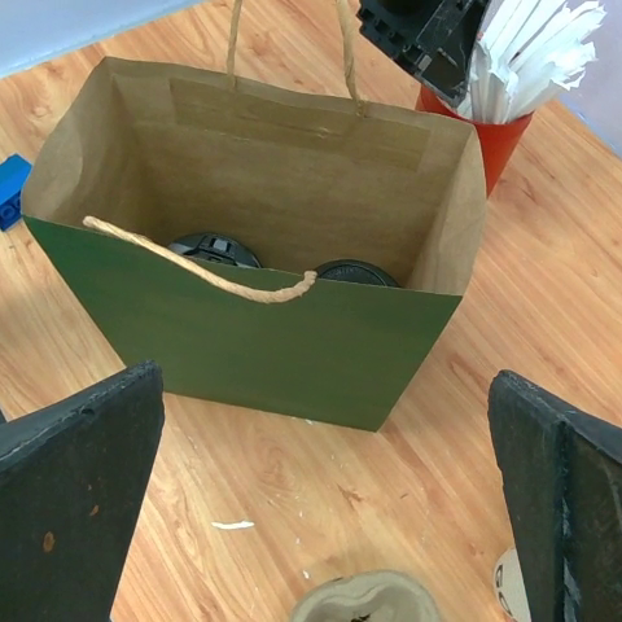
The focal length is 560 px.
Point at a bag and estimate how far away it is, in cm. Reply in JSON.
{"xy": [189, 149], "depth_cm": 35.8}
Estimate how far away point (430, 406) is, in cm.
51.9
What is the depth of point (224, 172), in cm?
37.6
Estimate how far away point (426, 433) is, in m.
0.51
